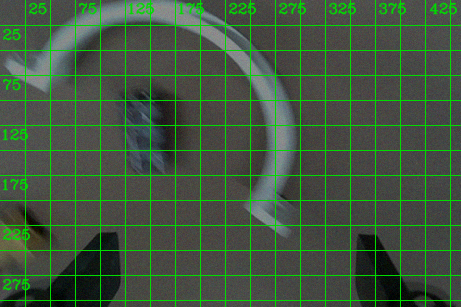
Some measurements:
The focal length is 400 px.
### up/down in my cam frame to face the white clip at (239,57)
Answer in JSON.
{"estimate": "up"}

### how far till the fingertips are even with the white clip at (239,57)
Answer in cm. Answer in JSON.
{"estimate_cm": 5.9}

